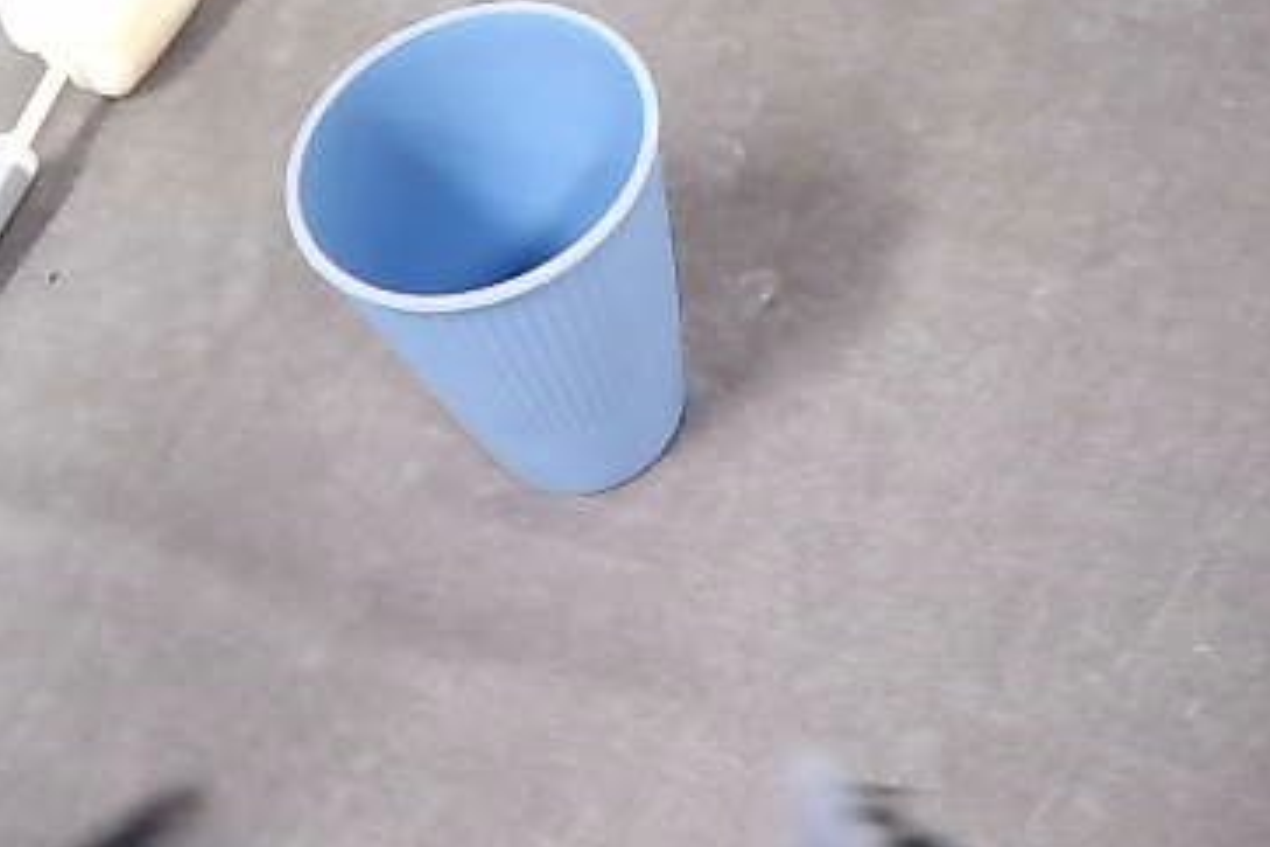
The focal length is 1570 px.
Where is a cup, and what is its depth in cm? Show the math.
Position in the image: (474, 187)
Edge pixels: (455, 11), (507, 470)
Apparent span = √((507 - 455)² + (470 - 11)²) = 462 px
Actual span ≈ 11.1 cm
Depth = focal length × actual span / apparent span = 1570 × 11.1 / 462 = 37.7 cm
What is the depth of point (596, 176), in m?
0.377
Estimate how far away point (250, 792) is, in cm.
40.0
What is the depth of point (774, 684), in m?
0.375
